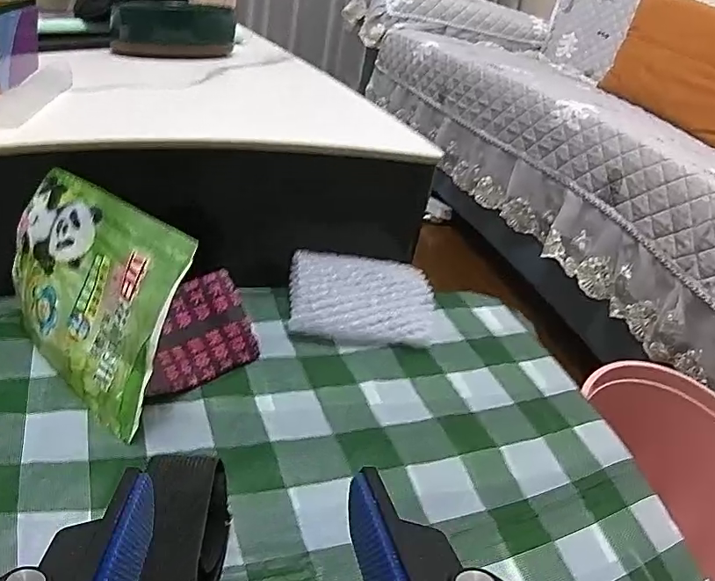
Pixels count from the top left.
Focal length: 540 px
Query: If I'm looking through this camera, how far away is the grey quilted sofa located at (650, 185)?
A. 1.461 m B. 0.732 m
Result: B
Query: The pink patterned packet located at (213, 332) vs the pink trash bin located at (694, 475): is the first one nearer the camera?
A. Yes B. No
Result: A
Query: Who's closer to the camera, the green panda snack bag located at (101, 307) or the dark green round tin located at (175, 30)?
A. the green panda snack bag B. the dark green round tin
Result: A
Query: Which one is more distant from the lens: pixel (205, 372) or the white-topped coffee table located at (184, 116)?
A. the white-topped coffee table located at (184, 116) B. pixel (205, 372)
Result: A
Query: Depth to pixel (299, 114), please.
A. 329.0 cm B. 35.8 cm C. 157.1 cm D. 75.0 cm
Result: B
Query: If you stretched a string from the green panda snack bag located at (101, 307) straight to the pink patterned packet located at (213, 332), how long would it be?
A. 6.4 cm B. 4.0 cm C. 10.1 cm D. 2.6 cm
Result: A
